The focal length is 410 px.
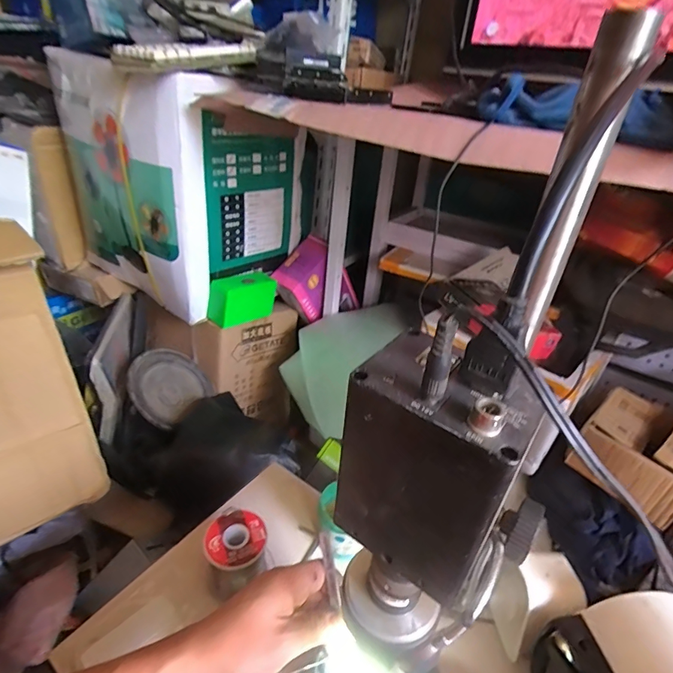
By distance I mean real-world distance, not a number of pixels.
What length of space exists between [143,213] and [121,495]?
571 millimetres

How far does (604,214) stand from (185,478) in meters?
0.99

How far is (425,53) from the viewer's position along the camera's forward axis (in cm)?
111.1

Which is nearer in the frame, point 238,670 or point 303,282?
point 238,670

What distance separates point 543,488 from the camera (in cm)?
83.4

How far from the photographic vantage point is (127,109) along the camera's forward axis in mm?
713

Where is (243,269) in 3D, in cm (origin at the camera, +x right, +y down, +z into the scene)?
(-21.9, -16.0, 97.8)

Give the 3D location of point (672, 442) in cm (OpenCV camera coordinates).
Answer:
(61.7, 19.4, 75.8)

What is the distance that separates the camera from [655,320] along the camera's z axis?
784 mm

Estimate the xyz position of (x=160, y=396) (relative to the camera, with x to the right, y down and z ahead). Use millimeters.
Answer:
(-391, 133, 919)

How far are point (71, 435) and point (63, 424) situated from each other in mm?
24

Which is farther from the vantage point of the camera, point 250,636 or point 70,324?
point 70,324

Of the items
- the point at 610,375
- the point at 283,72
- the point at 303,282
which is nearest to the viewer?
the point at 283,72

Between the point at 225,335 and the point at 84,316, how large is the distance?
0.72 metres

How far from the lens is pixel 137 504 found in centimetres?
83.1

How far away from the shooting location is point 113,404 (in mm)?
893

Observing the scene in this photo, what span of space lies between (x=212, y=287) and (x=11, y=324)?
36.8cm

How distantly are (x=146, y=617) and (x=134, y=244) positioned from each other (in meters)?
0.75

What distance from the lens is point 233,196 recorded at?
857mm

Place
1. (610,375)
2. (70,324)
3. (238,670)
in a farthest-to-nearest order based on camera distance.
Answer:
(70,324) > (610,375) > (238,670)

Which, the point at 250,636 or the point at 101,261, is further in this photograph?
the point at 101,261

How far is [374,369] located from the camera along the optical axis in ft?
0.52

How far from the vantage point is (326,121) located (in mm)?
592
